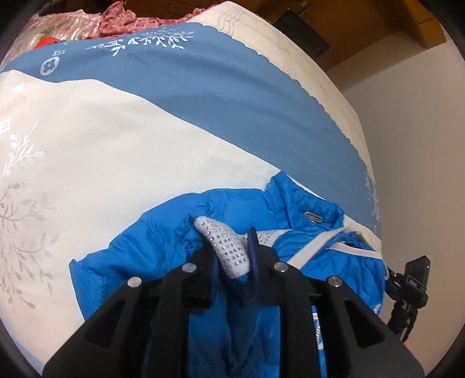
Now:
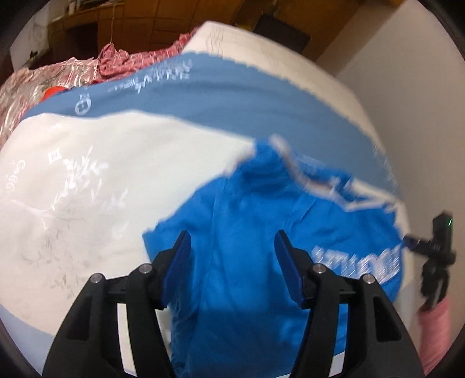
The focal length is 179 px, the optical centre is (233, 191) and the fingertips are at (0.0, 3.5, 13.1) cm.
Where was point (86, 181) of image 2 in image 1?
[19, 169]
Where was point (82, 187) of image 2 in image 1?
[15, 177]
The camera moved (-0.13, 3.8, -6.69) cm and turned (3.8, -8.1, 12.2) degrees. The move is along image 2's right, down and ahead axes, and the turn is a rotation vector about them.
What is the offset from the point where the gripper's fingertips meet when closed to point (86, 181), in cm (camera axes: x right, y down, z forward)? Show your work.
Match in image 1: (19, 169)
Lens distortion: too large to triangulate
Estimated depth ≈ 16.6 cm
Right of the camera ≈ -18.4 cm
Down from the camera ≈ -1.3 cm
From the fingertips = (right, down, depth) - fingertips = (-18.4, -1.3, 16.6) - (0.0, 3.5, 13.1) = (-18.4, -4.8, 3.5) cm
If I closed now, would that point be between the fingertips? no
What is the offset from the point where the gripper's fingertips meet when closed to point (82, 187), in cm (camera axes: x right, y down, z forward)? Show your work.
Match in image 1: (15, 177)
Lens distortion: too large to triangulate
Estimated depth ≈ 16.1 cm
Right of the camera ≈ -18.6 cm
Down from the camera ≈ -0.5 cm
From the fingertips = (right, down, depth) - fingertips = (-18.6, -0.5, 16.1) - (0.0, 3.5, 13.1) = (-18.6, -4.0, 3.0) cm
If I closed now, would that point be between the fingertips? no
